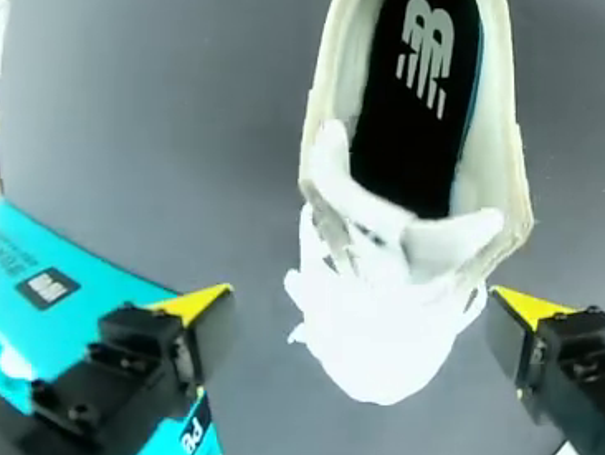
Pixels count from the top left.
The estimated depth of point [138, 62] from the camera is 24 cm.
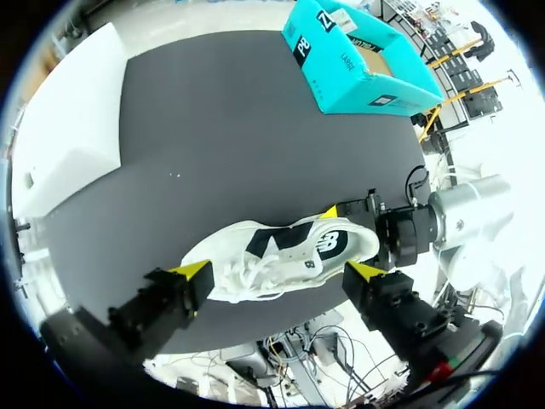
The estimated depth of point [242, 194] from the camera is 29 cm.
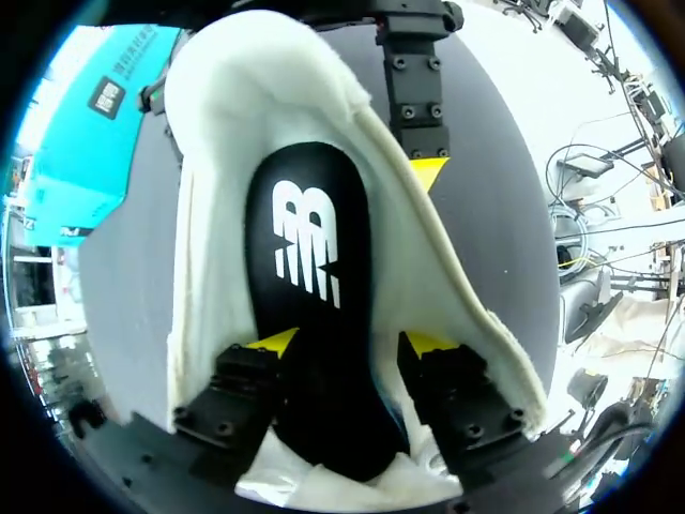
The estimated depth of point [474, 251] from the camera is 13 cm.
